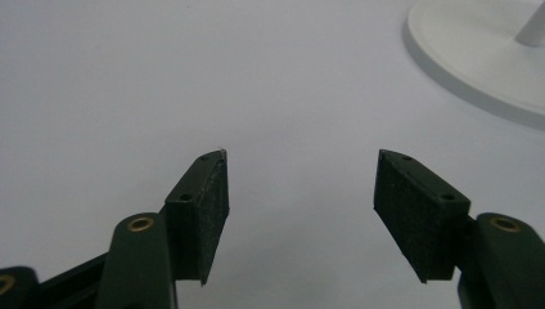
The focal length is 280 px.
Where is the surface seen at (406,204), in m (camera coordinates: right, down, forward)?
(0.040, 0.015, 0.081)

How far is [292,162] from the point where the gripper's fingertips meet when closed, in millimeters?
56

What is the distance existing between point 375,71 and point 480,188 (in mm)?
115

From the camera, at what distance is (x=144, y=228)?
64mm

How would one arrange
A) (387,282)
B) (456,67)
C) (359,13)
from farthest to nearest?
(359,13)
(456,67)
(387,282)

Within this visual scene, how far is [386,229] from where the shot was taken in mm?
143

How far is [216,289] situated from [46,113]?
0.17m

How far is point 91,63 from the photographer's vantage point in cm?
22.4

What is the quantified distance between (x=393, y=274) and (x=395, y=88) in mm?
141

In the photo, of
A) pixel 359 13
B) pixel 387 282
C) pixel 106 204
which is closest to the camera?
pixel 387 282

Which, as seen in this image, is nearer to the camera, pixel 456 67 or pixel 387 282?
pixel 387 282

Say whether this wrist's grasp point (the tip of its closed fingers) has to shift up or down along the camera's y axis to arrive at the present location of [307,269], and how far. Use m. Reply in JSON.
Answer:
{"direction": "down", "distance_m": 0.048}

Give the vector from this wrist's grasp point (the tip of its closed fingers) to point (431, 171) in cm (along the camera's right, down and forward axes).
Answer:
(3.7, -0.1, -3.0)

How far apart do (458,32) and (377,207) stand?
240mm

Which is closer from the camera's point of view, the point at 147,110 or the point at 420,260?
the point at 420,260

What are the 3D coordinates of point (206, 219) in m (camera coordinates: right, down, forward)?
(-0.018, 0.018, 0.076)

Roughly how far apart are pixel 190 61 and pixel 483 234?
22.3cm

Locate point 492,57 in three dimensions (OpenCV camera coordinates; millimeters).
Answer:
(186, -81, 232)

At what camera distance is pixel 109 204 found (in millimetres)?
149

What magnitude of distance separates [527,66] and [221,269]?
0.936ft

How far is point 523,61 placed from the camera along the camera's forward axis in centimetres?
23.3

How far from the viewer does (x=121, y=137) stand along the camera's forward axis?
17.8 cm

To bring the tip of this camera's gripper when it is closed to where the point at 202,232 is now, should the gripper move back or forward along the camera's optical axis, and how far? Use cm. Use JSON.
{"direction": "back", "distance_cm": 4.0}

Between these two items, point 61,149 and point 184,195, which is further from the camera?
point 61,149

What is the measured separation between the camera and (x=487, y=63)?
0.739ft

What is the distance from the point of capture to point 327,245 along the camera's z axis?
13.8 cm

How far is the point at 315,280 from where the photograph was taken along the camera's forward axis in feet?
0.42
